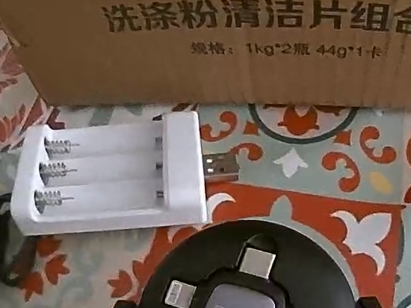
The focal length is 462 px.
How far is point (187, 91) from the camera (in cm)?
19.2
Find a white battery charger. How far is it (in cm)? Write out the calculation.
Location: (111, 173)
Opposite edges: (16, 180), (235, 164)
Apparent span = √((235 − 16)² + (180 − 164)²) = 220 px
True span ≈ 8.9 cm
Distance = focal length × true span / apparent span = 462 × 8.9 / 220 = 18.7 cm
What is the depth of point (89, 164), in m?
0.176
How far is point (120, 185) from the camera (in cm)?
17.0
